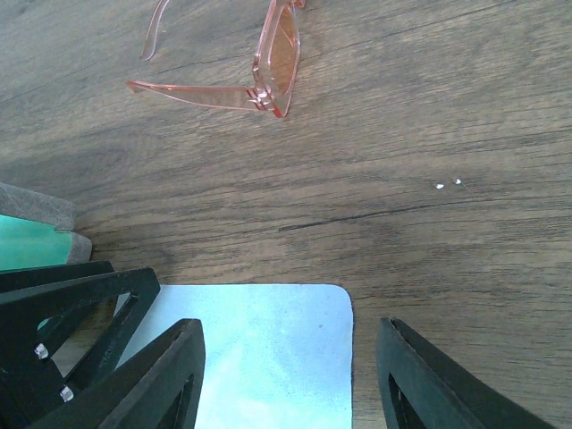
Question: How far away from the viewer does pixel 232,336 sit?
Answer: 175 mm

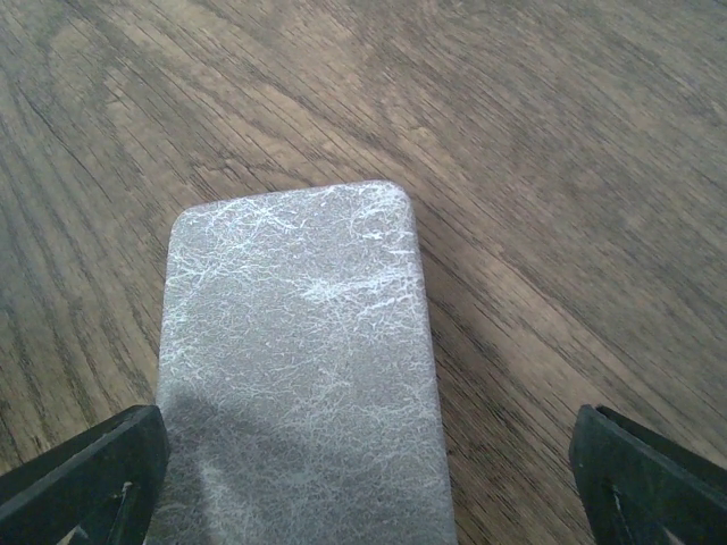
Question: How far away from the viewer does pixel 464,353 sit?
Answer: 132 mm

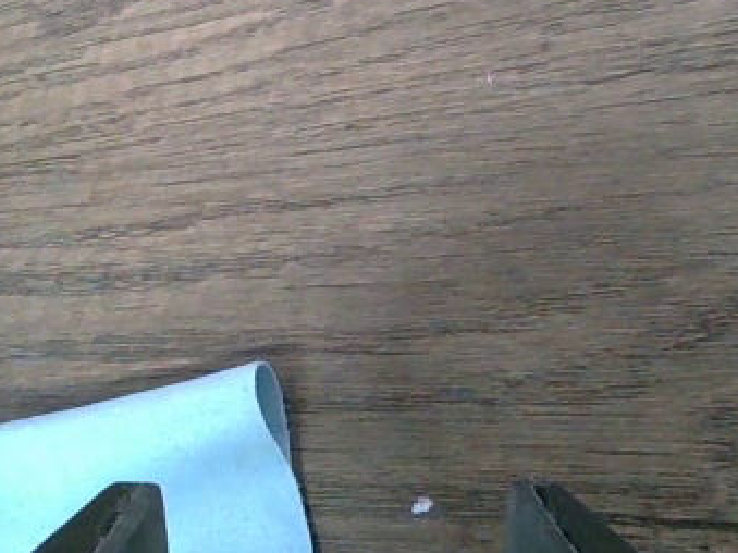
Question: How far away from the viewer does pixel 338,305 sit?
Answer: 140 mm

